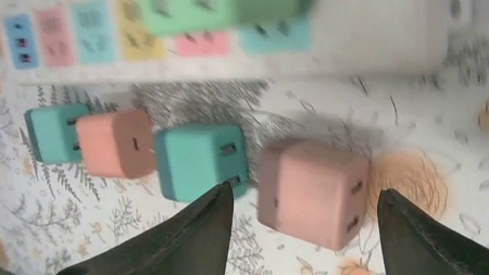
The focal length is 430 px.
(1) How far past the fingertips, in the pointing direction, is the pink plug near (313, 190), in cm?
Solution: Around 2.0 cm
